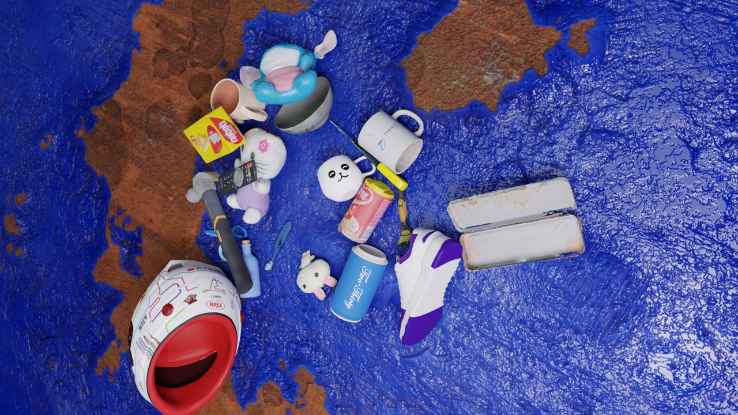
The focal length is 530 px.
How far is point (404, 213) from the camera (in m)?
1.05
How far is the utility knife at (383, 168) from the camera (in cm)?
108.3
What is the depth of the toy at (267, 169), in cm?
117.8
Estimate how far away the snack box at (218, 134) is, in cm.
118.3
